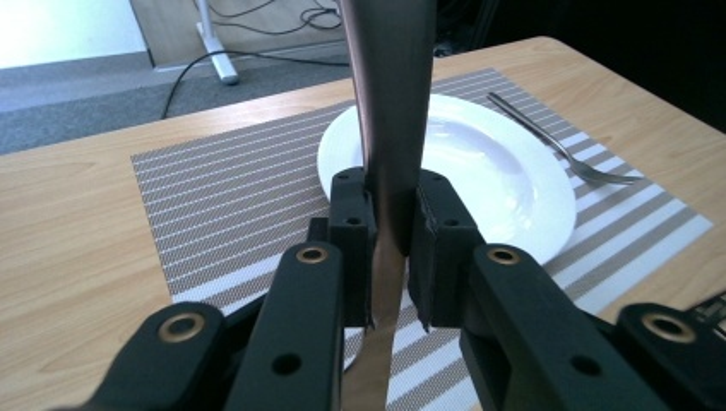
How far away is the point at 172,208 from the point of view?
0.29 meters

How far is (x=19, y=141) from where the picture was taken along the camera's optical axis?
117.5cm

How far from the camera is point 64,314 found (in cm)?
22.8

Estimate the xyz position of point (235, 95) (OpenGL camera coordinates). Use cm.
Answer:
(-50.3, 43.6, -146.0)

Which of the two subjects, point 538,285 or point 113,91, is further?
point 113,91

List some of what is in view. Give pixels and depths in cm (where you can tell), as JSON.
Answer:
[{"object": "fork", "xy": [555, 142]}, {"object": "knife", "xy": [389, 84], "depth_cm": 7.8}, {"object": "white plate", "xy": [497, 180], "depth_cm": 33.5}]

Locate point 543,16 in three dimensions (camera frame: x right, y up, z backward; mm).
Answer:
(652, 685, -1332)

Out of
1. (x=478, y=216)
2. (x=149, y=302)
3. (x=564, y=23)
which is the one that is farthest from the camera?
(x=564, y=23)

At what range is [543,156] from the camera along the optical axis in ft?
1.08

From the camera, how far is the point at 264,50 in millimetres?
1704

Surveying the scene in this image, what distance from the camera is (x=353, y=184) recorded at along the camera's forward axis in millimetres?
99

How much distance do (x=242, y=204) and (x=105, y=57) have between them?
59.86 inches

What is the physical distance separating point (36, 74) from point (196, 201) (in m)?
1.54

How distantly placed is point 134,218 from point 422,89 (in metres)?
0.28

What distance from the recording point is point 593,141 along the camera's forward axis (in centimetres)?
41.0

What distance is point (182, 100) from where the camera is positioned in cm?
140.3

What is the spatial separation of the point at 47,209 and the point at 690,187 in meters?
0.58

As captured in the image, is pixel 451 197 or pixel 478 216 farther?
pixel 478 216
